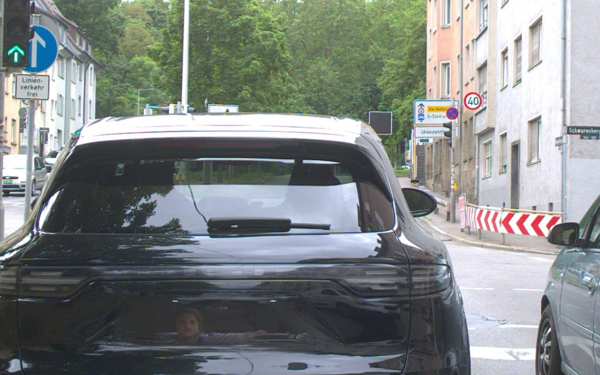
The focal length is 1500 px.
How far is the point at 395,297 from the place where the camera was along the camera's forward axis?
5391 mm

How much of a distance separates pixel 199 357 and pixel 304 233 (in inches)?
22.2

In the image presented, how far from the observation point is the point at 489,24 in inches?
2123

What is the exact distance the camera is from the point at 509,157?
4945 cm

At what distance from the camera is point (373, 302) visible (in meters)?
5.34

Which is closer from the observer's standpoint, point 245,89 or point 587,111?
point 587,111

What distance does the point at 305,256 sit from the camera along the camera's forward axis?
532cm

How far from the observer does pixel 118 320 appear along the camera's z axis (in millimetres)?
5245

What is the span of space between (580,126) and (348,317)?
3179 centimetres

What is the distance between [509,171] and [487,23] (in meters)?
6.76

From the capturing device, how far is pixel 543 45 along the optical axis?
42.9 m

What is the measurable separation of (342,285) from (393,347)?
0.28m

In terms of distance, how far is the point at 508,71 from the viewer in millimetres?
50144

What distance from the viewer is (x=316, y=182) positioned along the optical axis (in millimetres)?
5531

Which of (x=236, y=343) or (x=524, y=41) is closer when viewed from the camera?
(x=236, y=343)

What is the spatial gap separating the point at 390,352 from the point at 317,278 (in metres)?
0.37

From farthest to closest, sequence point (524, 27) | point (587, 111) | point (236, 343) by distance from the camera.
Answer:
point (524, 27), point (587, 111), point (236, 343)

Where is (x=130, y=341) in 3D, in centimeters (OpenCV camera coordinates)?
(-59, 53, 523)

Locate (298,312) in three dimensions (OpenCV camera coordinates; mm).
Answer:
(-4, 430, 5191)

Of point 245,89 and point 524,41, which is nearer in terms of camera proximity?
point 524,41

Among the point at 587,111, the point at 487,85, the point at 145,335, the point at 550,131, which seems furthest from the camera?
the point at 487,85

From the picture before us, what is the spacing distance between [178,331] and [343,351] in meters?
0.58

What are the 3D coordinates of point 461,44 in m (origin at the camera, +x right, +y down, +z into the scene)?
(6.93, -6.12, 64.52)
